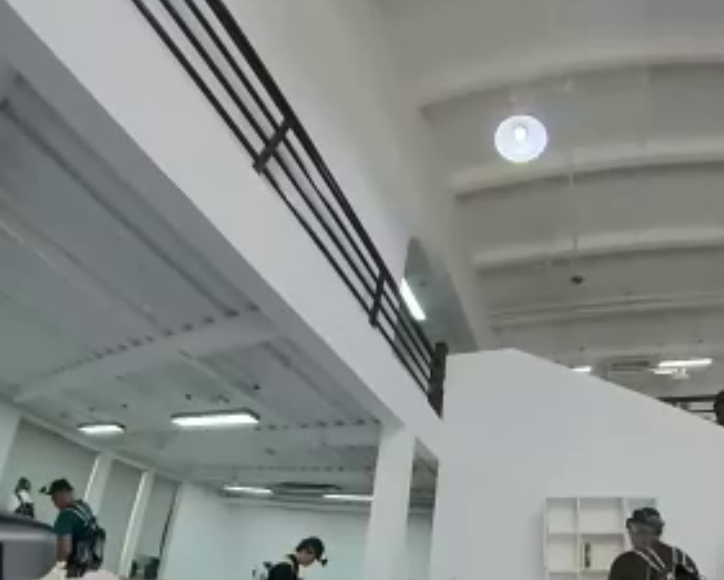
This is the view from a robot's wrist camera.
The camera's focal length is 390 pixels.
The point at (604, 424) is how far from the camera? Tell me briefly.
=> Depth: 3.32 metres.
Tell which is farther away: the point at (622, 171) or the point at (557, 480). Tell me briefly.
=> The more distant is the point at (622, 171).
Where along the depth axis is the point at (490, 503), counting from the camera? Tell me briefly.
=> Maybe 3.29 metres.
